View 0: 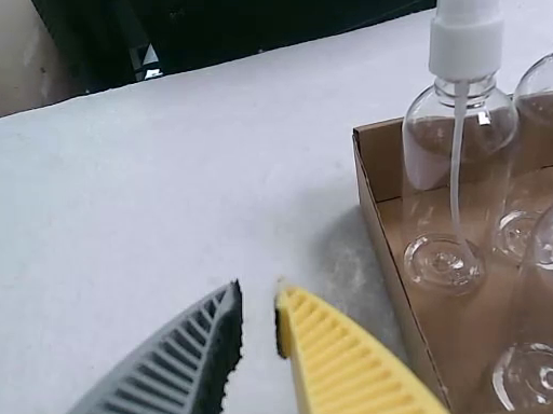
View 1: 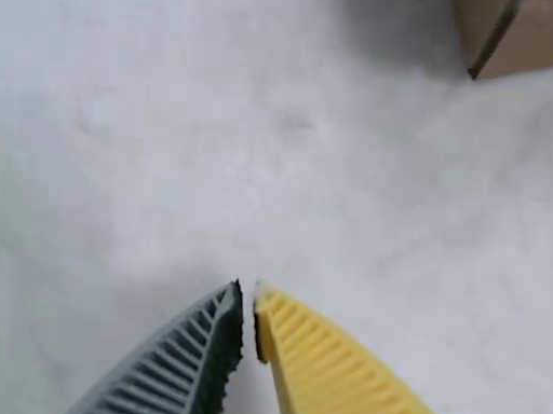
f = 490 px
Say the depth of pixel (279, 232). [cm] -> 17.2
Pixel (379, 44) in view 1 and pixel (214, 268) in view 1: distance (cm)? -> 10.1
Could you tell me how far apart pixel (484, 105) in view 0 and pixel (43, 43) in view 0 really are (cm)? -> 225.4
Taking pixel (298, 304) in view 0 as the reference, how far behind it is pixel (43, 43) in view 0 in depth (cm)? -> 195.5
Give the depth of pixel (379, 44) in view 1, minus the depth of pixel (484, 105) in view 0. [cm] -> -3.8
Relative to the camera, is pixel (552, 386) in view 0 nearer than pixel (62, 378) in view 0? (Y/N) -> Y.
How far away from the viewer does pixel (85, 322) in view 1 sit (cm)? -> 18.4
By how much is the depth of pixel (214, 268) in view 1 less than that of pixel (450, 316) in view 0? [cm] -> 10.5
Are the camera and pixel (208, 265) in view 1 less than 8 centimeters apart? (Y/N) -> N.
